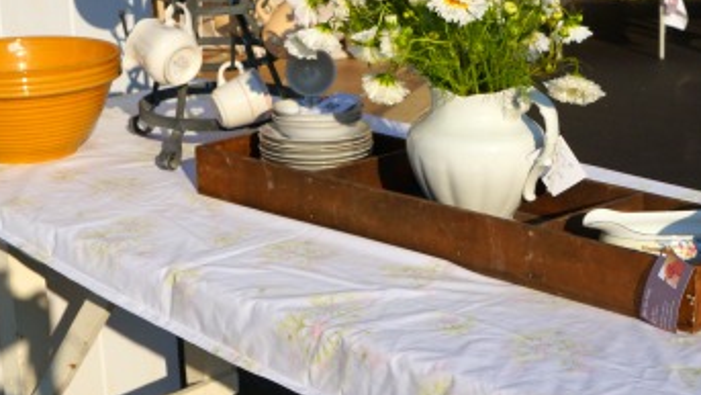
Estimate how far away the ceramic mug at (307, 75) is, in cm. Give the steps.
Opposite edges: (285, 75), (336, 75)
Actual size ≈ 8.8 cm
Size in pixels = 336 − 285 = 51 px
Focal length ≈ 1370 px
Depth = focal length × actual size / size in pixels = 1370 × 8.8 / 51 = 236.4 cm
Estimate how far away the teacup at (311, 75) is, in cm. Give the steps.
Opposite edges: (285, 75), (336, 75)
Actual size ≈ 8.8 cm
Size in pixels = 336 − 285 = 51 px
Depth = focal length × actual size / size in pixels = 1370 × 8.8 / 51 = 236.4 cm
